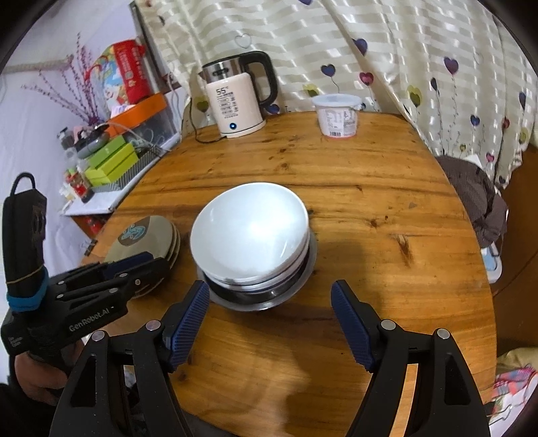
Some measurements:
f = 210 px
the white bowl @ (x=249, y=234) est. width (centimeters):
10.9
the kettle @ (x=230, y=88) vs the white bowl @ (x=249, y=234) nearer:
white bowl
